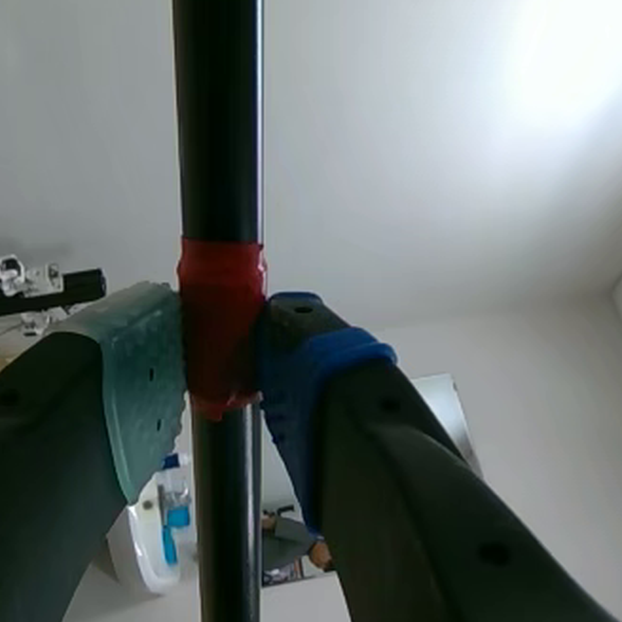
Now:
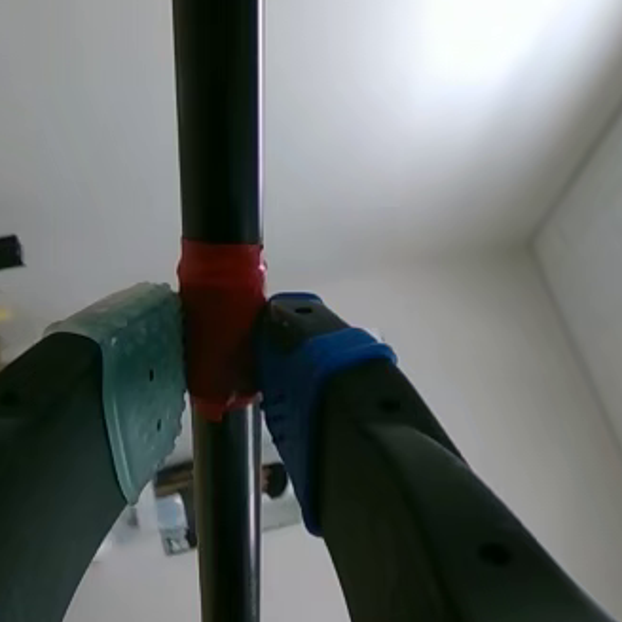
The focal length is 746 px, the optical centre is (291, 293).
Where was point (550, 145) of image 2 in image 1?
out of view
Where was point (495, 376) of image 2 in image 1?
[571, 429]
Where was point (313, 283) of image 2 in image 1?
[386, 327]
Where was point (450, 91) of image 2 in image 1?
[530, 140]
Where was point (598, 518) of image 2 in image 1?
out of view
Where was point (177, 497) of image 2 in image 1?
hidden
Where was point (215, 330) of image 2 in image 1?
moved
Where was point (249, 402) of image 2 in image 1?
on the gripper
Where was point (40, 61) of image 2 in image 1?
[133, 105]
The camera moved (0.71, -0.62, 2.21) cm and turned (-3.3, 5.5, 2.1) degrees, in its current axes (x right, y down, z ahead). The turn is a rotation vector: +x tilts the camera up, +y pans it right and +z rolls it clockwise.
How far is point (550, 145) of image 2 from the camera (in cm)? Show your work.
Same point in image 1: out of view, so can't triangulate
Estimated depth: about 233.0 cm
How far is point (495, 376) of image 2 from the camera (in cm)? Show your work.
Same point in image 1: (571, 429)
Lens distortion: small
Corrected for the turn = (571, 429) rotated by (3.3, -5.5, -2.1) degrees = (494, 373)
Parallax in y = 373 - 376 = -3 px, too small to triangulate
Estimated depth: about 274.1 cm
